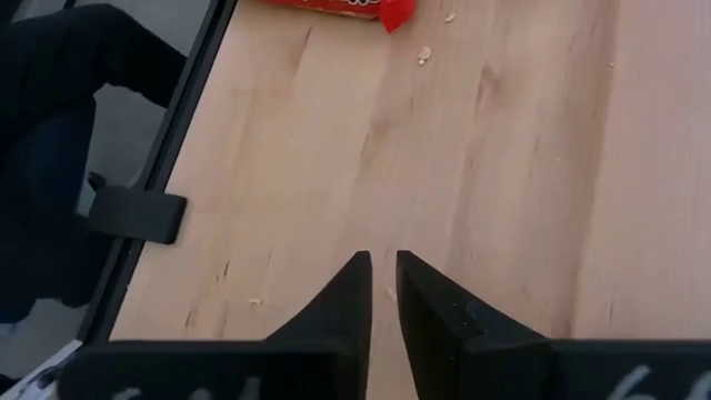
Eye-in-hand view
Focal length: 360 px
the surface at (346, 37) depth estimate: 18.8 centimetres
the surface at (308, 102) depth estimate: 18.2 centimetres
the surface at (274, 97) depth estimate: 18.9 centimetres
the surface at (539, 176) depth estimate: 14.2 centimetres
